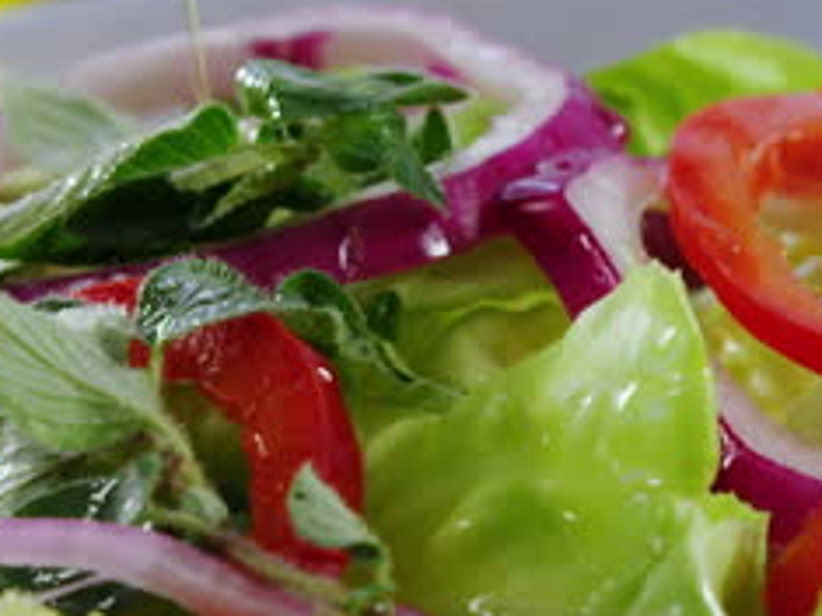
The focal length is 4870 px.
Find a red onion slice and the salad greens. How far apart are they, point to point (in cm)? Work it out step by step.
Red onion slice: at (599, 260), depth ≈ 52.5 cm
Salad greens: at (585, 533), depth ≈ 49.1 cm
Offset in the image plane ≈ 2.7 cm
Depth offset = 52.5 - 49.1 = 3.4 cm
Straight-line distance = √(offset in the image plane² + depth offset²) = √(2.7² + 3.4²) = 4.3 cm
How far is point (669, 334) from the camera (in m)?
0.50
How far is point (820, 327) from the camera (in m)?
0.51
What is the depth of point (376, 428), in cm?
50.9
